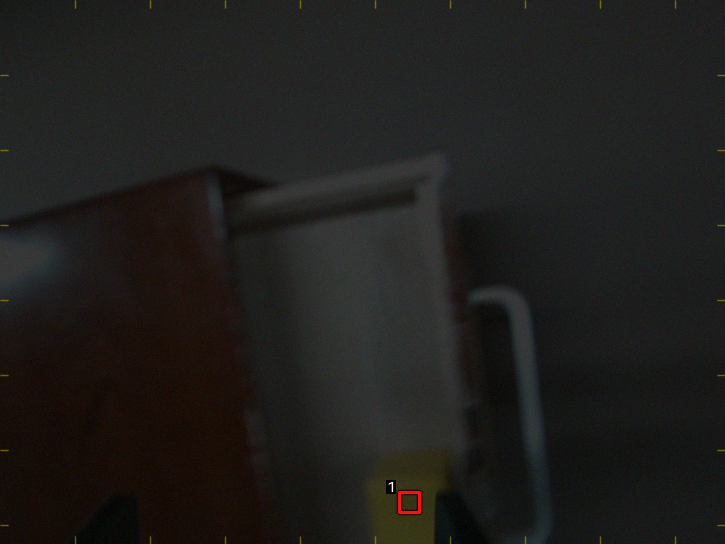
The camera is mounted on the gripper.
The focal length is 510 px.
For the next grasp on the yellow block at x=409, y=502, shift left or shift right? right
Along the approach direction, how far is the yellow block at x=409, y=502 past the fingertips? around 135 mm
